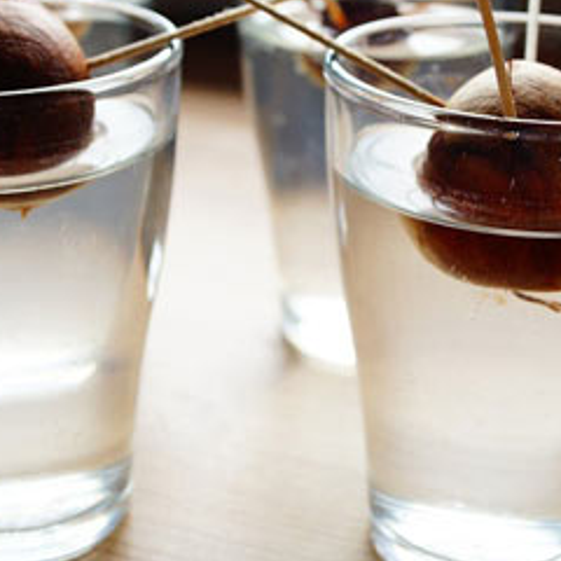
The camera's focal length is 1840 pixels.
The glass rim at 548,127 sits 13.2 inches from the camera.
